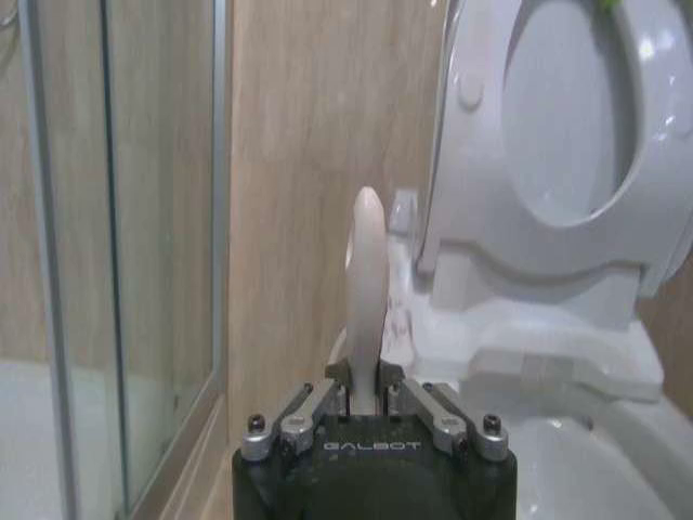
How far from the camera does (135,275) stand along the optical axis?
507 millimetres

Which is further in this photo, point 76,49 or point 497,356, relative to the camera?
point 497,356

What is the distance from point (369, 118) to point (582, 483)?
0.649 metres

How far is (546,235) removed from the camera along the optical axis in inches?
20.25

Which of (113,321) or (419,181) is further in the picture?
(419,181)

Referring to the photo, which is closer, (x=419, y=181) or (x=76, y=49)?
(x=76, y=49)

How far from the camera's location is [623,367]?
1.734 ft

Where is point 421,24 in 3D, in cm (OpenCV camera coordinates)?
(16.0, -40.1, 77.5)

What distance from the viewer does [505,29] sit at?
509mm

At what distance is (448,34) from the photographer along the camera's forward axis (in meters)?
0.503

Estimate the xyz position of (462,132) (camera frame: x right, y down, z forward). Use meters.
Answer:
(0.160, -0.140, 0.494)

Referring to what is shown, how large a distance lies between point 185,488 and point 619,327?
806mm

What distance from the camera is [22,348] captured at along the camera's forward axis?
85.6 cm

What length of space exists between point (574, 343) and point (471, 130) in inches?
11.82

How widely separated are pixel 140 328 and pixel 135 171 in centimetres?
17.7

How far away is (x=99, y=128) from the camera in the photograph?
1.342 feet

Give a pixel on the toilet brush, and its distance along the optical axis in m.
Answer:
(365, 283), 0.155 m

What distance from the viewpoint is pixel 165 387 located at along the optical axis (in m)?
0.644
